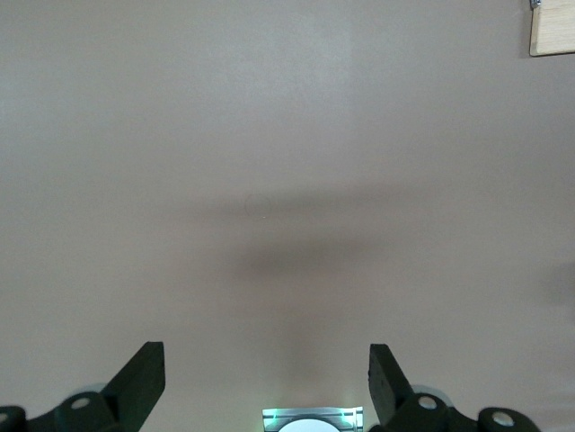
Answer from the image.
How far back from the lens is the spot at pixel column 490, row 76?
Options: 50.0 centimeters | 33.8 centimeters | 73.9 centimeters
50.0 centimeters
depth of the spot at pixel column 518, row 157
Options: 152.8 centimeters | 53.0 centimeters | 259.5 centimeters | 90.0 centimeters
53.0 centimeters
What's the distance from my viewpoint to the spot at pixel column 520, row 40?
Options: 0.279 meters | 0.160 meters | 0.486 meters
0.486 meters
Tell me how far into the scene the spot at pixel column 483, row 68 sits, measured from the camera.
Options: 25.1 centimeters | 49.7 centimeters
49.7 centimeters
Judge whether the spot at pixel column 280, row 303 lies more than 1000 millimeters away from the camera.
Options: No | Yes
No
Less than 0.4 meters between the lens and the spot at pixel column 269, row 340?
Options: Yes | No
No
